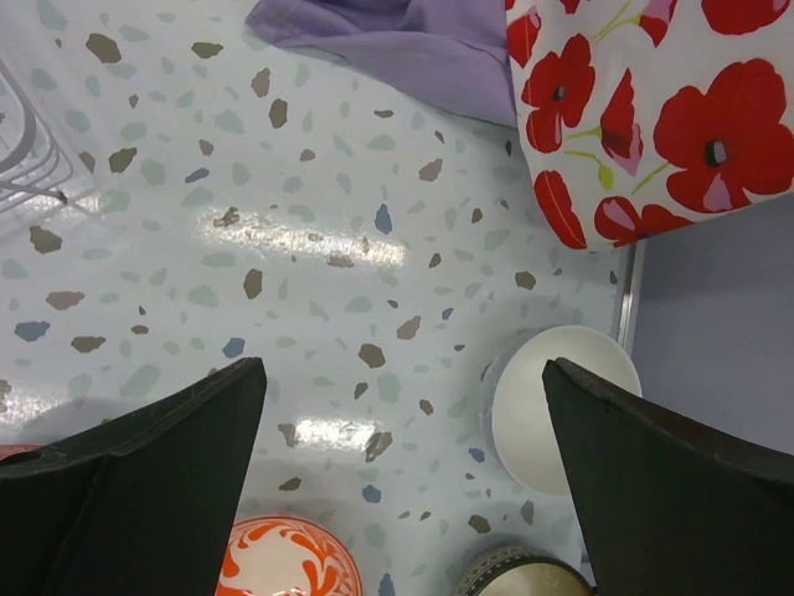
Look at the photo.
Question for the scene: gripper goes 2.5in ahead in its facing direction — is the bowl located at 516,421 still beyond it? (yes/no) Yes
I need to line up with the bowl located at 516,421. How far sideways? 3.4in right
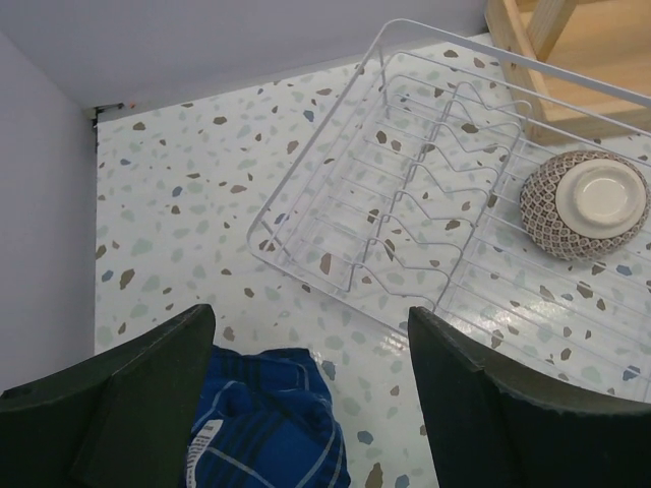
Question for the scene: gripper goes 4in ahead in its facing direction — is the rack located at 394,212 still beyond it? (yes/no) Yes
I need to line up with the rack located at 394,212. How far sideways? 3.3in right
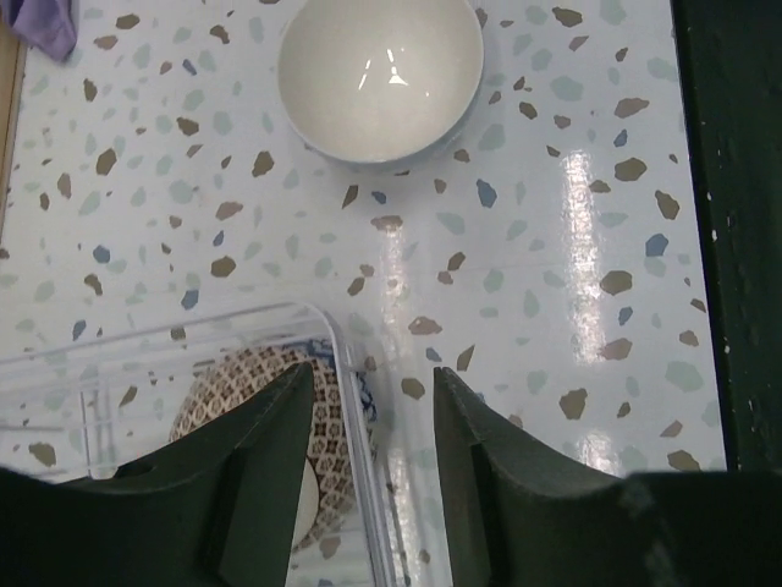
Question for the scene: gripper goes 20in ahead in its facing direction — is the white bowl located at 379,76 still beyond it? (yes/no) No
